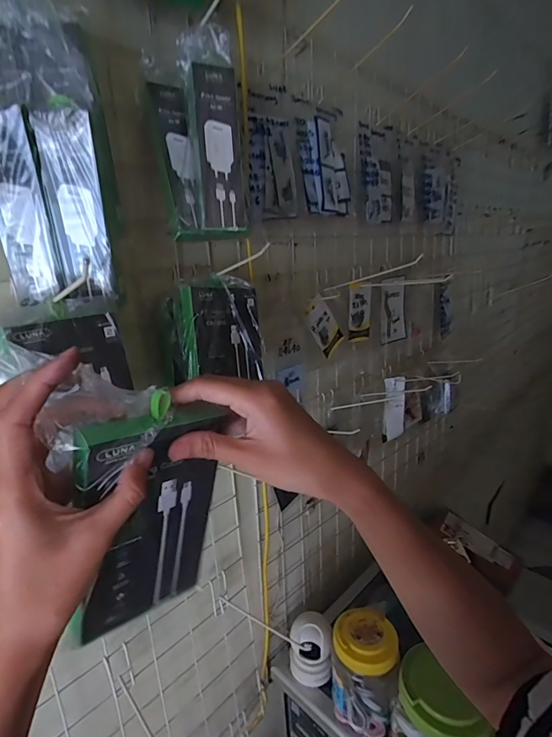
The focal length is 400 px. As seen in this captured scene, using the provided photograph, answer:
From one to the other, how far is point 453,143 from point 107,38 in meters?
0.74

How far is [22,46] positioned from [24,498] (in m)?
0.32

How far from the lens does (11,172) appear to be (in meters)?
0.32

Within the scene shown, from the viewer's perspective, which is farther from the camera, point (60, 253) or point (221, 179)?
point (221, 179)

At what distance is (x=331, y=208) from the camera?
24.44 inches

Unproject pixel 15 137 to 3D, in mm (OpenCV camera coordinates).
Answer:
(-200, -177, 307)

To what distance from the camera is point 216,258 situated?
556 millimetres

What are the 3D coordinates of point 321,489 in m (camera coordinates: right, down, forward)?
(0.028, 0.075, 0.245)

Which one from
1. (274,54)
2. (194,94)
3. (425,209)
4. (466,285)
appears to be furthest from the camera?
(466,285)

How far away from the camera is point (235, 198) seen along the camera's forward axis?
1.349ft

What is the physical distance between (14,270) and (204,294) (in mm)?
175

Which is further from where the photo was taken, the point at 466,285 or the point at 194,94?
the point at 466,285

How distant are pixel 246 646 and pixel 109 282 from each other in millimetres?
666

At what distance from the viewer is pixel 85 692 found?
511 mm

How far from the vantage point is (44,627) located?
0.19 m

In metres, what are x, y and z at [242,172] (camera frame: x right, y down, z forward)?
(-0.035, -0.203, 0.412)

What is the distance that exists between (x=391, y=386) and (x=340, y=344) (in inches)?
8.09

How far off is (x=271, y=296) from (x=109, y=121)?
0.30 m

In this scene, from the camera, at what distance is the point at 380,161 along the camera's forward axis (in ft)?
2.35

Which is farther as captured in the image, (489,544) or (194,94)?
(489,544)

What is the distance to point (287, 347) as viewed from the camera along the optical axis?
0.64 metres

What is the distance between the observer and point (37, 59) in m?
0.30

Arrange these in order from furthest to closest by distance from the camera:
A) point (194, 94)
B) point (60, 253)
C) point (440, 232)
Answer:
point (440, 232) > point (194, 94) > point (60, 253)
